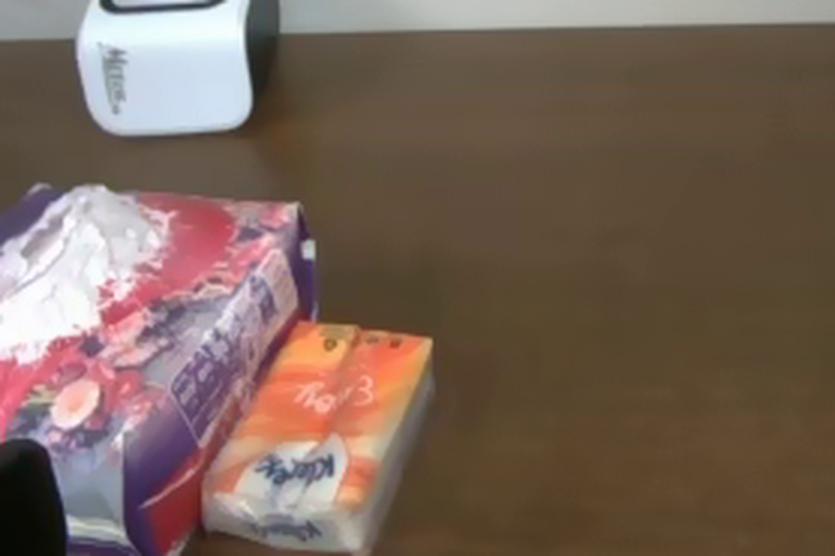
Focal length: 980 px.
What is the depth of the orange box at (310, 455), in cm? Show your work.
True size ≈ 7.3 cm
Endpoints: (277, 545), (359, 329)
Size in the image = √((359 − 277)² + (545 − 329)²) = 231 px
Distance from the camera = focal length × true size / size in the image = 980 × 7.3 / 231 = 31.0 cm
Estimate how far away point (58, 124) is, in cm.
54.8
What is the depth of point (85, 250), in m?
0.320
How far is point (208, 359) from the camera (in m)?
0.293
